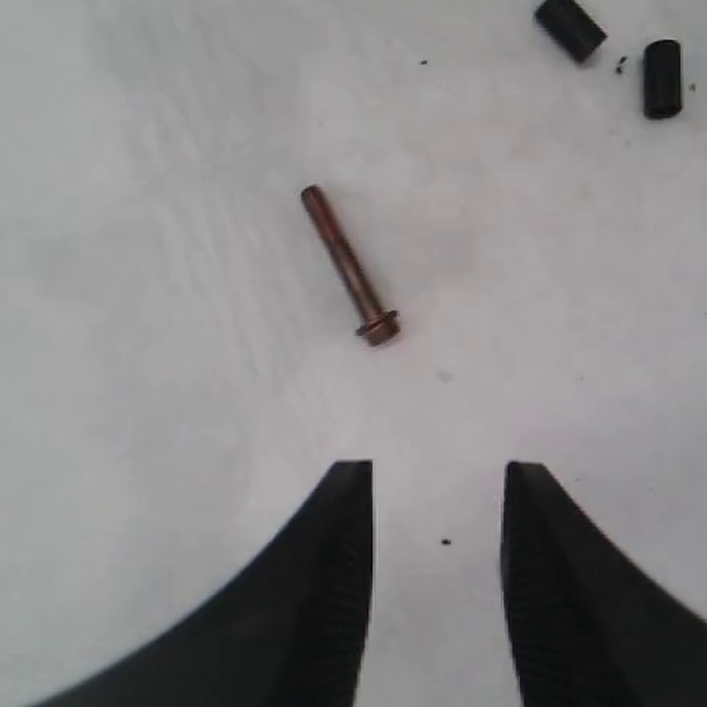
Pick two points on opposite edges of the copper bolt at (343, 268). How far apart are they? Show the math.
True span ≈ 7.0 cm
Endpoints: (300, 198), (386, 339)
Span in pixels = sqrt((386 - 300)^2 + (339 - 198)^2) = 165 px
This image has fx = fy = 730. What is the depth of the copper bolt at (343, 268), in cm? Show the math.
Distance from the camera = focal length * true span / span in pixels = 730 * 7.0 / 165 = 31.0 cm
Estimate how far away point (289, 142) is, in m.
0.313
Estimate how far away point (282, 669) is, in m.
0.063
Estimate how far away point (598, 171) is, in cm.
34.7
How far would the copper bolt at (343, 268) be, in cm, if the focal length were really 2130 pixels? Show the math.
Distance from the camera = focal length * true span / span in pixels = 2130 * 7.0 / 165 = 90.4 cm
